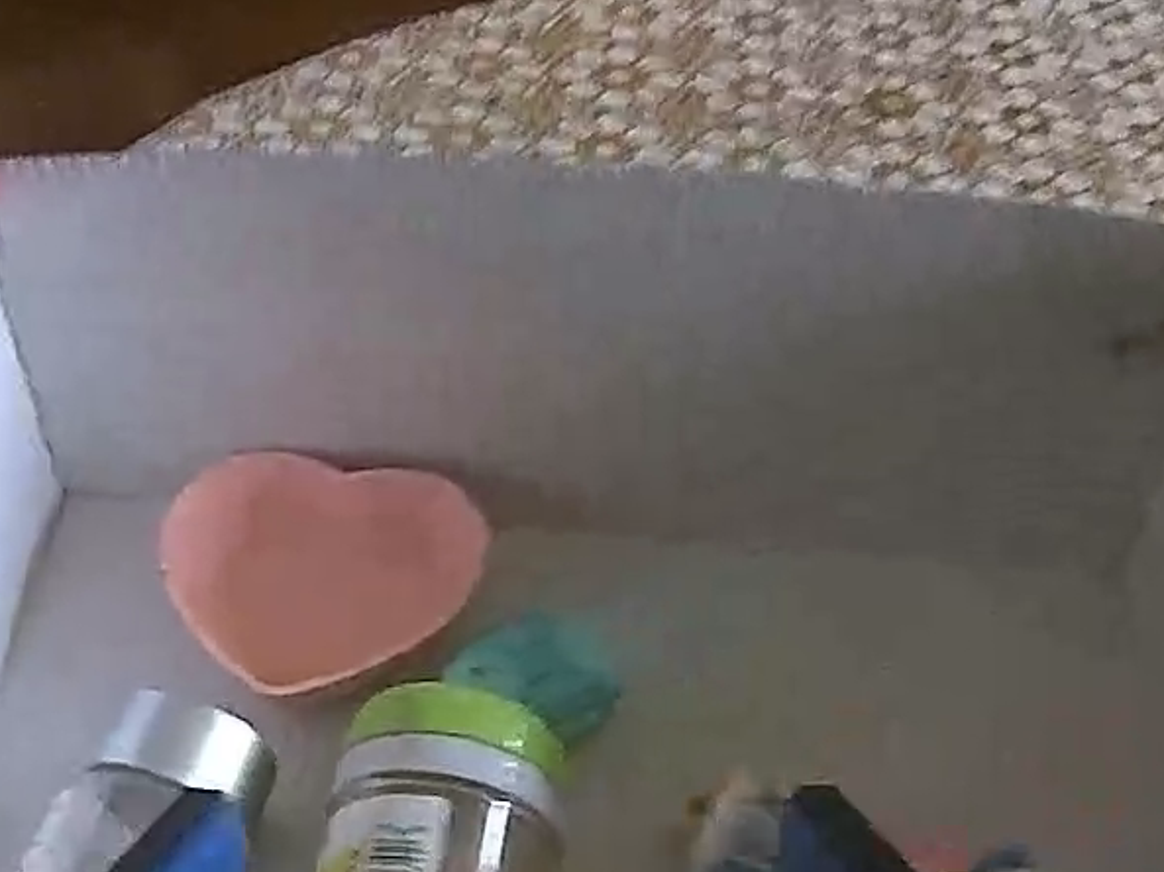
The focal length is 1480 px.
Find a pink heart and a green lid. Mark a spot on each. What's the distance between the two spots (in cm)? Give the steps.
Pink heart: at (305, 572), depth ~ 34.0 cm
Green lid: at (479, 715), depth ~ 28.7 cm
Offset in the image plane ~ 4.9 cm
Depth offset = 34.0 - 28.7 = 5.3 cm
Total distance = sqrt(offset in the image plane**2 + depth offset**2) = sqrt(4.9**2 + 5.3**2) = 7.2 cm
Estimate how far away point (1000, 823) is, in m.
0.313
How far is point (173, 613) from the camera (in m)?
0.357
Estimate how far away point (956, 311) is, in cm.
30.8
